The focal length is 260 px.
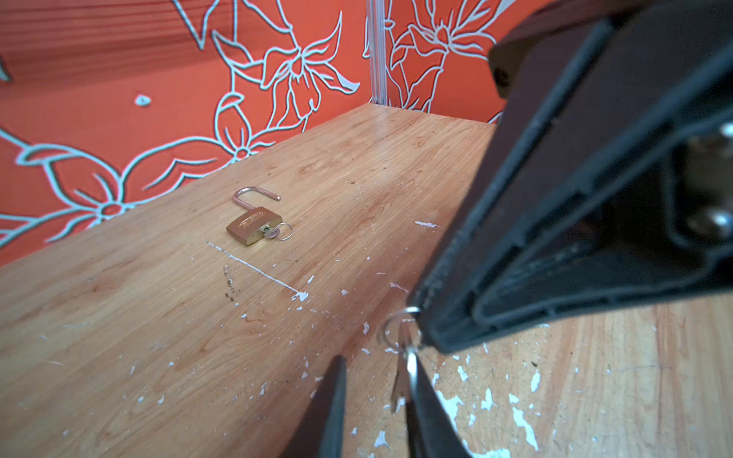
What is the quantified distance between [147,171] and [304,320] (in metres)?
0.420

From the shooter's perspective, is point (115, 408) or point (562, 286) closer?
point (562, 286)

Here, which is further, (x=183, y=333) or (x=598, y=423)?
(x=183, y=333)

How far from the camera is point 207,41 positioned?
454mm

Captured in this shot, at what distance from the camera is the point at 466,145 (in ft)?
1.670

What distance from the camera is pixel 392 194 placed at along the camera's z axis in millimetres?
402

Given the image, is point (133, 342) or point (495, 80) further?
point (133, 342)

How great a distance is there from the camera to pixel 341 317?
24.8 cm

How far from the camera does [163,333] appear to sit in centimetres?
24.9

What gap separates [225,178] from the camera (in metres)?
0.481

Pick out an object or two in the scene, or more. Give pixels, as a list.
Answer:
- small silver key (400, 381)

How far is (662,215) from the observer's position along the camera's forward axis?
61mm

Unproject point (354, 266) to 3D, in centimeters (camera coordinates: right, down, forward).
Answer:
(-2.1, 5.0, 29.5)

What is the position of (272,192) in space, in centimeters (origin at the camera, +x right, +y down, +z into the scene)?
(-17.0, -4.4, 43.3)

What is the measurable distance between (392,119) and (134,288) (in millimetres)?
579

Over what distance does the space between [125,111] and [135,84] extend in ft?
0.141

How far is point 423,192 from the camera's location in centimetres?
39.8

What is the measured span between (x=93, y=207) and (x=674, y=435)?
27.65 inches
